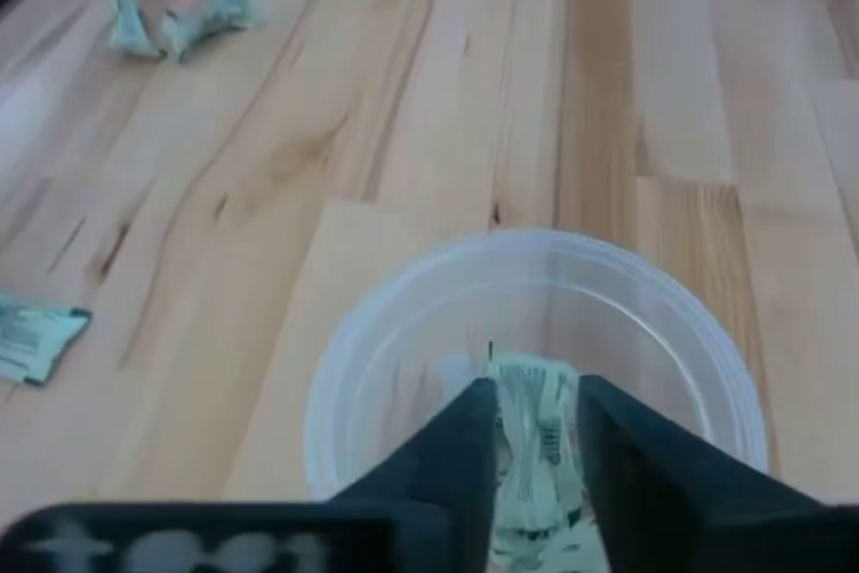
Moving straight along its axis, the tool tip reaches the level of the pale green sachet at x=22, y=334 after 8.1 centimetres.
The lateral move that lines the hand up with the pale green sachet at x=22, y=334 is 18.0 centimetres to the left.
